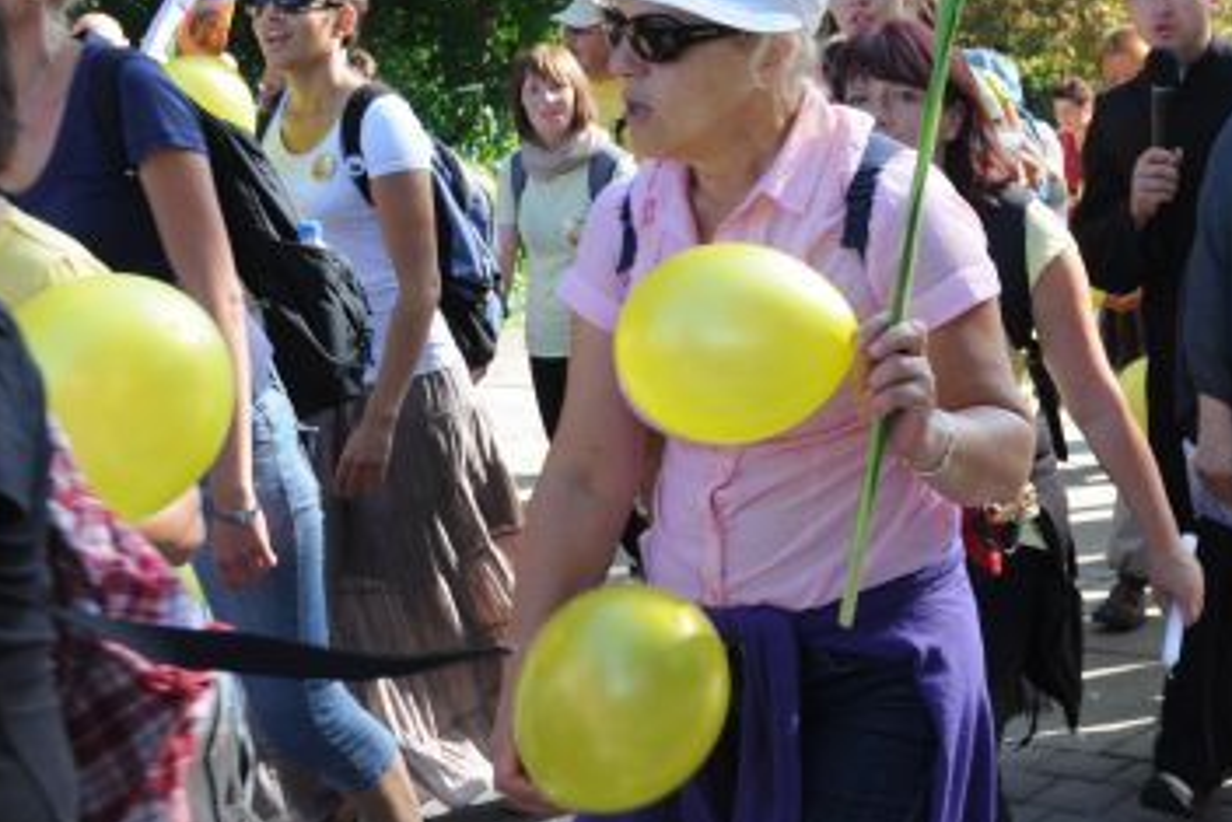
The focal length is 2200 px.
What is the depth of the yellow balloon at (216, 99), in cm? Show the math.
Edge pixels: (179, 55), (252, 135)
Real size ≈ 21.3 cm
Size in pixels = √((252 - 179)² + (135 - 55)²) = 108 px
Depth = focal length × real size / size in pixels = 2200 × 21.3 / 108 = 433.9 cm
